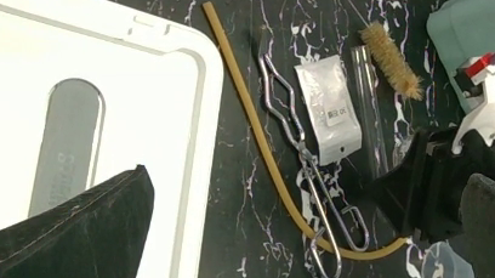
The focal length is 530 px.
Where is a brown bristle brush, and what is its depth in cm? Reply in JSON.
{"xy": [386, 55], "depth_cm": 54.1}
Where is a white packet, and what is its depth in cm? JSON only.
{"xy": [322, 74], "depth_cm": 50.1}
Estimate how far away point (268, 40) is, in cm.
46.6
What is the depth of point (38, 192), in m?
0.322
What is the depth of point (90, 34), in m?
0.354
